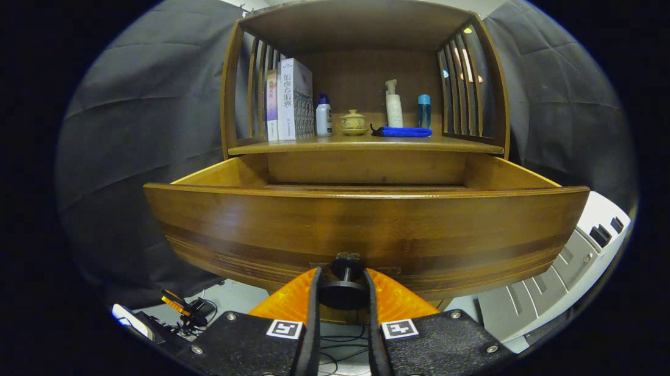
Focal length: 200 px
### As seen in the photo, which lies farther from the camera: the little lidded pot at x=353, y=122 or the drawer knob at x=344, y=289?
the little lidded pot

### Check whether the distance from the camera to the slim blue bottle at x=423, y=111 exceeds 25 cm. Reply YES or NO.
YES

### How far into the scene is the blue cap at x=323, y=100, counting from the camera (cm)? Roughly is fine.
49 cm

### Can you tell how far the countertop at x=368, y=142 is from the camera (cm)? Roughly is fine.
31 cm

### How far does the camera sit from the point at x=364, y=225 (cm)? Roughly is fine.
14 cm

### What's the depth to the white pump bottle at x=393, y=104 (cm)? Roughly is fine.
50 cm

